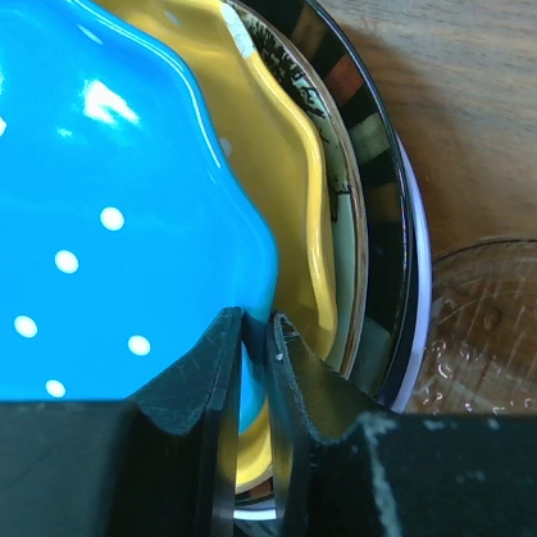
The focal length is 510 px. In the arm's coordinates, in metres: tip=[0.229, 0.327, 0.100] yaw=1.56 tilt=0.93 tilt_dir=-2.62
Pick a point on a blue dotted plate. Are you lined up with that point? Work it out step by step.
Blue dotted plate: pixel (49, 230)
Going straight down, the gripper lands at: (253, 318)
Offset right in the image ≈ -0.059 m
Offset up in the image ≈ 0.026 m
Image right, in the arm's axes = (cos(yaw), sin(yaw)) = (cos(1.56), sin(1.56)) = (0.011, 1.000)
Image up, in the arm's axes = (-sin(yaw), cos(yaw)) = (-1.000, 0.011)
Move = offset right × image right + offset up × image up = -0.059 × (0.011, 1.000) + 0.026 × (-1.000, 0.011) = (-0.027, -0.059) m
New position = tip + move = (0.229, 0.327) + (-0.027, -0.059) = (0.202, 0.268) m
Distance to move = √((-0.027)² + (-0.059)²) = 0.065 m
Lined up (within 0.02 m)? 0.065 ≥ 0.02, so no
